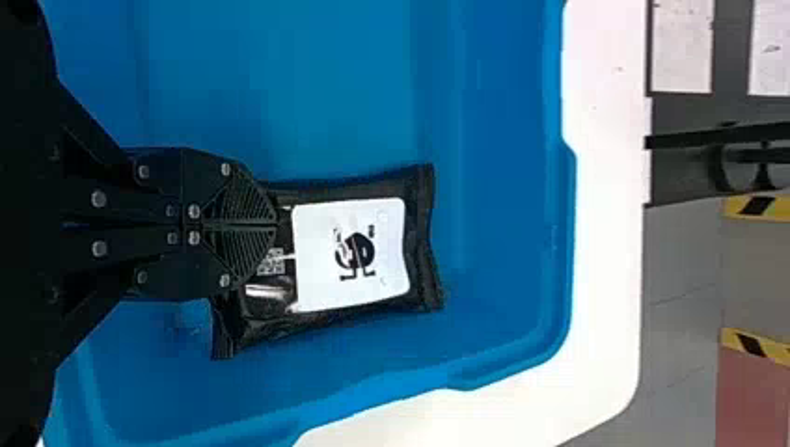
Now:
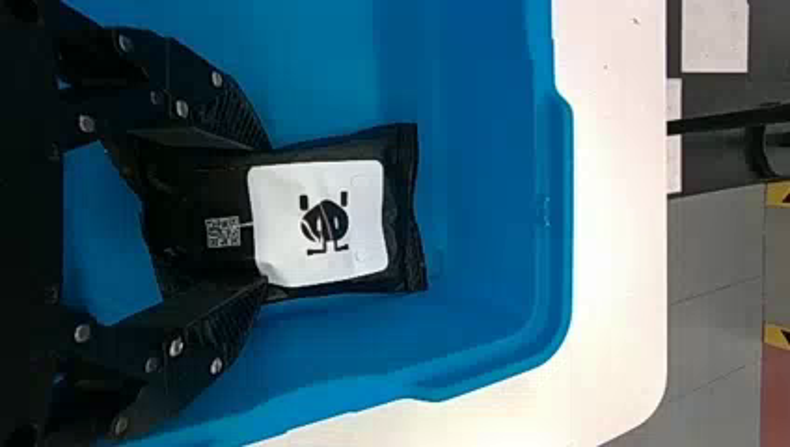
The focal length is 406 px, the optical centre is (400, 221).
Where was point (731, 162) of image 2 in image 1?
[694, 176]
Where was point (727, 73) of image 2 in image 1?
[692, 93]
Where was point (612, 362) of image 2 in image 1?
[595, 360]
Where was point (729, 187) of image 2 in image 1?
[693, 199]
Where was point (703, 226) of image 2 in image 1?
[669, 235]
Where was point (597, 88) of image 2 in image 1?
[588, 127]
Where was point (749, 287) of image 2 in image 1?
[710, 293]
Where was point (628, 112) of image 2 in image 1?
[613, 147]
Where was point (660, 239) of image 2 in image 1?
[637, 254]
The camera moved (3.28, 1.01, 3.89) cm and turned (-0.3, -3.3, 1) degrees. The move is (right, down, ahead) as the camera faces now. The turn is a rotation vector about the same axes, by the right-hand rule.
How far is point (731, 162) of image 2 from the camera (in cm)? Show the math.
Match in image 1: (694, 176)
Lens distortion: small
With the camera's turn undone = (694, 176) rotated by (0.3, 3.3, -1) degrees = (731, 166)
Parallax in y = 166 - 162 = 4 px, too small to triangulate
Depth ≈ 156.8 cm
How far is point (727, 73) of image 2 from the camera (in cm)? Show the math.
Match in image 1: (692, 93)
Lens distortion: small
With the camera's turn undone = (692, 93) rotated by (0.3, 3.3, -1) degrees = (727, 79)
Parallax in y = 79 - 73 = 6 px, too small to triangulate
Depth ≈ 150.9 cm
